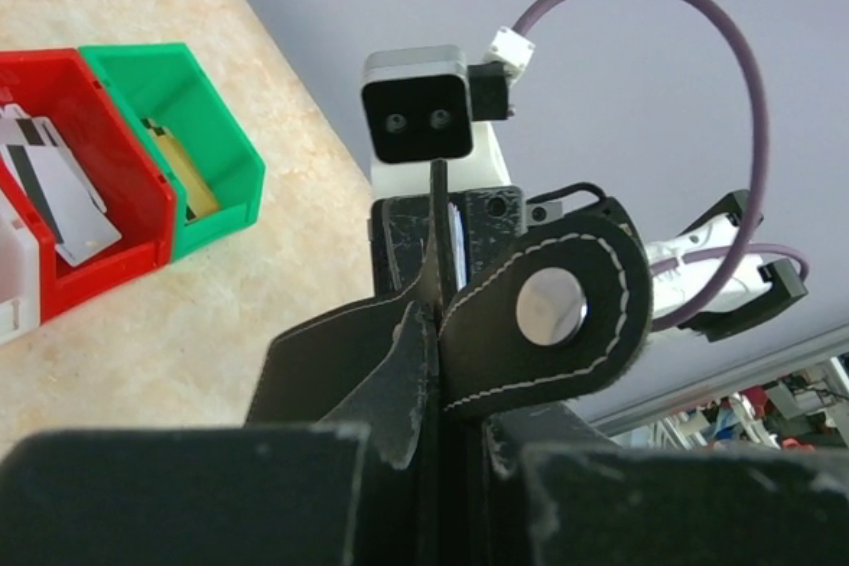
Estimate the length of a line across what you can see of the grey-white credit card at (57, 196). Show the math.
Actual size ≈ 10.0 cm
Edge pixels: (23, 145), (96, 254)
Apparent size = sqrt((96 - 23)^2 + (254 - 145)^2) = 131 px
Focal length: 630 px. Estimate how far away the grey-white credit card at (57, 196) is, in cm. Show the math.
Distance from the camera = focal length * actual size / apparent size = 630 * 10.0 / 131 = 48.1 cm
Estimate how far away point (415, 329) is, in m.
0.121
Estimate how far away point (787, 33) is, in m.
0.747
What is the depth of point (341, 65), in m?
0.939
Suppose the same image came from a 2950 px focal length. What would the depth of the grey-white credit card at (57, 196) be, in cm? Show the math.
Distance from the camera = focal length * actual size / apparent size = 2950 * 10.0 / 131 = 225.2 cm
